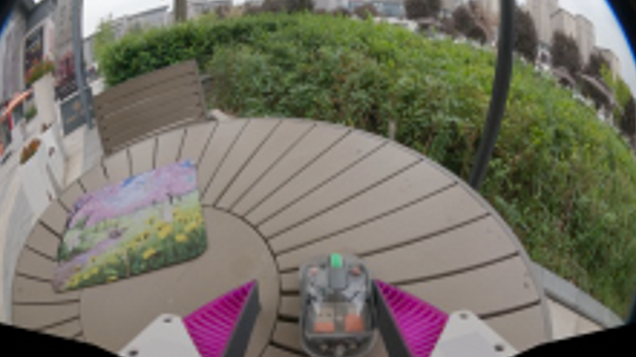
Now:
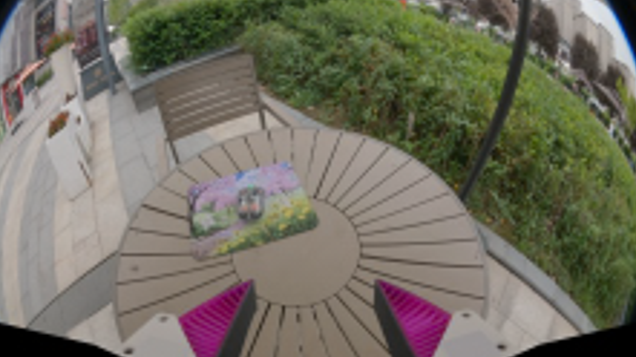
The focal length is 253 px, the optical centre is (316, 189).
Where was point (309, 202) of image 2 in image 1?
[201, 214]
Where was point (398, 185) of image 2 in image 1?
[366, 178]
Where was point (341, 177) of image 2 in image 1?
[265, 173]
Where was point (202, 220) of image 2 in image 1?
[70, 239]
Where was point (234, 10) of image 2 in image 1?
[204, 36]
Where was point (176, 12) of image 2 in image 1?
[147, 41]
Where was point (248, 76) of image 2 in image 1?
[192, 83]
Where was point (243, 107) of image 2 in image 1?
[184, 121]
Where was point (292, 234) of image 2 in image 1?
[158, 267]
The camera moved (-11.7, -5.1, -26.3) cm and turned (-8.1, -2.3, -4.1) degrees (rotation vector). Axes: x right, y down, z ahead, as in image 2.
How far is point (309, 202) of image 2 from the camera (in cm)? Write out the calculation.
Same point in image 1: (201, 214)
Lens distortion: too large to triangulate
Depth ≈ 55.9 cm
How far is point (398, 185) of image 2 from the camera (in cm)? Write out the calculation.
Same point in image 1: (366, 178)
Lens distortion: small
Corrected for the turn = (366, 178) rotated by (8.1, 2.3, 4.1) degrees = (379, 146)
Parallax in y = 146 − 185 = -39 px
Pixels from centre = 146 − 189 = -43 px
Depth = (focal length × move down − pixels from centre × move ahead) / parallax = (253 × (-5.1) − (-43) × (-26.3)) / (-39) = (-1290.3 − 1130.9) / (-39) = -2421.2 / (-39) = 62.1 cm
